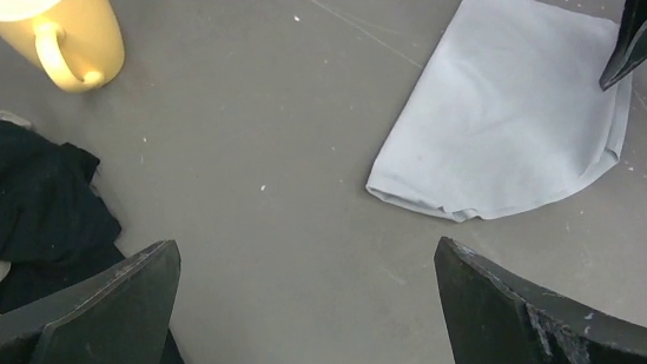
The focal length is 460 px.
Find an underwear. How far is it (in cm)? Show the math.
Pixel: (508, 104)
Edge pixels: (416, 84), (620, 151)
Size in pixels = sqrt((620 - 416)**2 + (151 - 84)**2) = 215 px
True size ~ 16.4 cm
Depth = focal length * true size / size in pixels = 460 * 16.4 / 215 = 35.1 cm
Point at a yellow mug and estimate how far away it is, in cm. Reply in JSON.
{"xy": [43, 10], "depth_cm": 29.3}
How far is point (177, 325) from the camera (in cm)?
32.5
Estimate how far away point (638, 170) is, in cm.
34.5
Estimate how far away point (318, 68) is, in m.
0.387
